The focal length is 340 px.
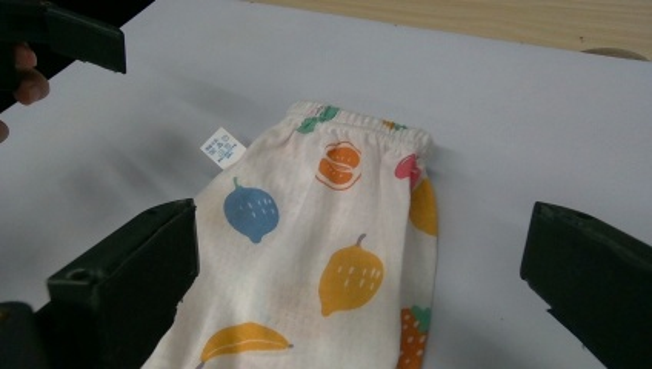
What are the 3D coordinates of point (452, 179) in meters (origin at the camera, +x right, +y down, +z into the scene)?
(0.070, -0.003, 0.183)

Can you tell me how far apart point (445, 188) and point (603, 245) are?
0.12 m

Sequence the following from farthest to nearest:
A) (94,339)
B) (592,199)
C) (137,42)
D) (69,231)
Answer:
1. (137,42)
2. (69,231)
3. (592,199)
4. (94,339)

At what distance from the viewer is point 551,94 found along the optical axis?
196 mm

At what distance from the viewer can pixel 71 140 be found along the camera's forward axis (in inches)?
13.12

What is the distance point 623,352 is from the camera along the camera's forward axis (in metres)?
0.06

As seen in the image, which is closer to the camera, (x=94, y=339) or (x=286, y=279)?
(x=94, y=339)

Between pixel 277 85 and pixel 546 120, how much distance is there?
19.7 centimetres

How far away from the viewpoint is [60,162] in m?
0.32

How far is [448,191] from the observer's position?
0.18m

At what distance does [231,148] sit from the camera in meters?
0.23

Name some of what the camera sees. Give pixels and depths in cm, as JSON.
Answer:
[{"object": "waistband", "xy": [362, 125], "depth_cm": 18.3}]

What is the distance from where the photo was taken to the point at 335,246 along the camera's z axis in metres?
0.16

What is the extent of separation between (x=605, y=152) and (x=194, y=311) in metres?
0.23

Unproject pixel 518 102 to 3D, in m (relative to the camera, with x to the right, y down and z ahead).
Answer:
(0.116, -0.049, 0.199)

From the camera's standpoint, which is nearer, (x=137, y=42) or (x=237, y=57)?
(x=237, y=57)

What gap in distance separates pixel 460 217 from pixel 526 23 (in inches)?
7.97

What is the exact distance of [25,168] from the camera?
0.33 meters
